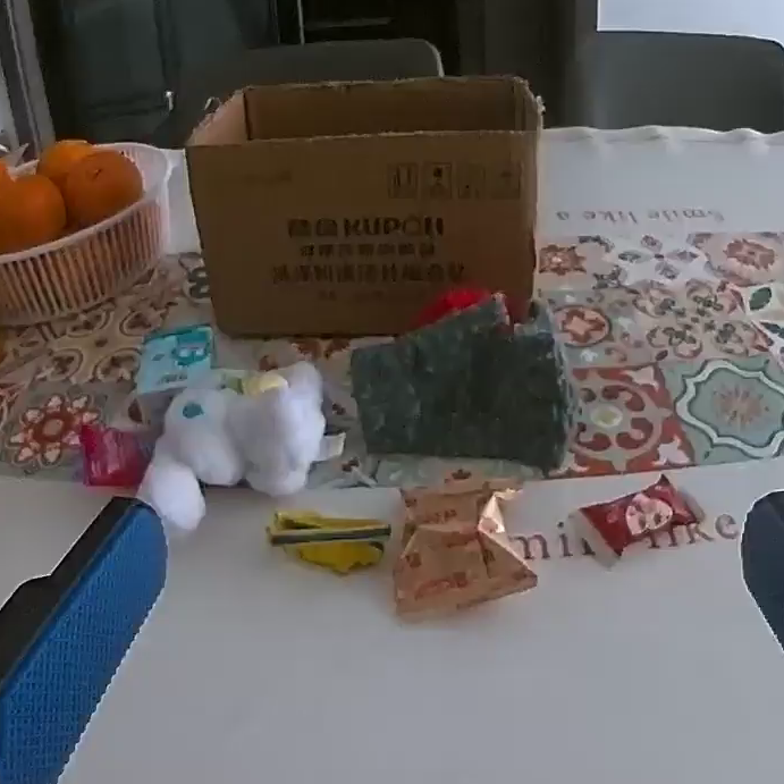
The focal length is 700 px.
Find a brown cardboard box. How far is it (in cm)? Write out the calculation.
Position in the image: (343, 205)
Edge pixels: (196, 215), (535, 200)
Size in pixels = sqrt((535 - 196)^2 + (215 - 200)^2) = 339 px
Physical size ≈ 22.6 cm
Depth = focal length * physical size / size in pixels = 700 * 22.6 / 339 = 46.7 cm
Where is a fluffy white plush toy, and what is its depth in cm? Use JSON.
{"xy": [261, 436], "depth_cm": 34.7}
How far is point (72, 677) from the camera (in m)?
0.072
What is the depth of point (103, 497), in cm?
37.1
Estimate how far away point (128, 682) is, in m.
0.272
